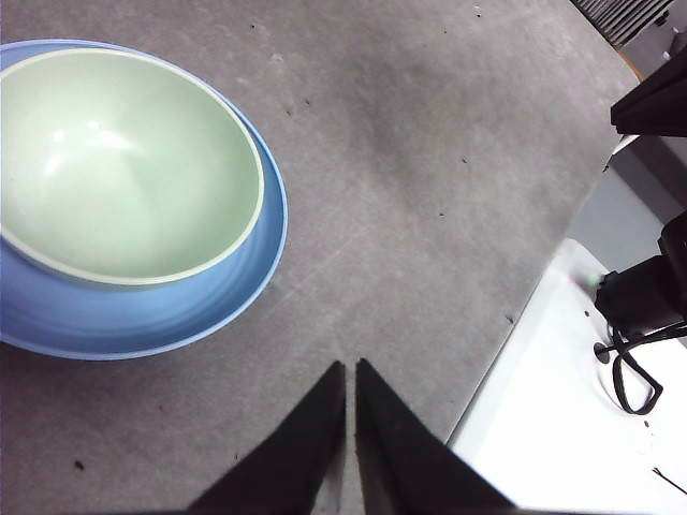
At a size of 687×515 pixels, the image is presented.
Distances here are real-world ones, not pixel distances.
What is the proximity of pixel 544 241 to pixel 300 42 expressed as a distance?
0.298 meters

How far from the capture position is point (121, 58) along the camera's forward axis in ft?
0.799

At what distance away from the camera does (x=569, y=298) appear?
455mm

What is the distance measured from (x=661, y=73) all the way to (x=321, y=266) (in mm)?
231

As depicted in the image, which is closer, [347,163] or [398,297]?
[398,297]

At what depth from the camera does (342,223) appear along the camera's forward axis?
368 mm

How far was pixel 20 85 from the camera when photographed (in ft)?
0.703

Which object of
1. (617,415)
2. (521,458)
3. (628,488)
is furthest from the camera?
(617,415)

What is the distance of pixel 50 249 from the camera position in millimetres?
245

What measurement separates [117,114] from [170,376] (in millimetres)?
149

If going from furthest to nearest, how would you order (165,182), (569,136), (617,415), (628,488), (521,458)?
(569,136)
(617,415)
(628,488)
(521,458)
(165,182)

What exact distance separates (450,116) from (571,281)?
20.2cm

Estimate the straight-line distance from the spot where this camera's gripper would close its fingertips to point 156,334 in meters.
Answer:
0.161

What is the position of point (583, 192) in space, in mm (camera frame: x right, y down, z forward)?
(264, -75, 558)

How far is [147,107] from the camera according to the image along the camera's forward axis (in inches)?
10.92

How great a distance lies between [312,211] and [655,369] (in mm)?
369

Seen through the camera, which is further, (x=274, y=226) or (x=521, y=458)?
(x=521, y=458)

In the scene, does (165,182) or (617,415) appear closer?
(165,182)

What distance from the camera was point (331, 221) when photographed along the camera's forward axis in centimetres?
36.3

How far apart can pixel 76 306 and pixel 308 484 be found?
0.205 m

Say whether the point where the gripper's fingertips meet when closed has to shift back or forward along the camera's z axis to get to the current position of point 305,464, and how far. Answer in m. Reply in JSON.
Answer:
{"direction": "back", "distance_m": 0.046}

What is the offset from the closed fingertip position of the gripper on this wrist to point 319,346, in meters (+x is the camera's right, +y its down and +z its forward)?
(-0.022, 0.027, 0.193)

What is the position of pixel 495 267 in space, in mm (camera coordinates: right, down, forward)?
(127, 8, 429)

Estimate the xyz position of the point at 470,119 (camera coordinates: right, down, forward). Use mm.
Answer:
(125, -145, 511)

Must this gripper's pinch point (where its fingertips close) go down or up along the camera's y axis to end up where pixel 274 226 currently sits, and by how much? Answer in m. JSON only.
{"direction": "up", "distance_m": 0.049}

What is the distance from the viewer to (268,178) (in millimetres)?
317

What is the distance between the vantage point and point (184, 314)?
26.4 centimetres
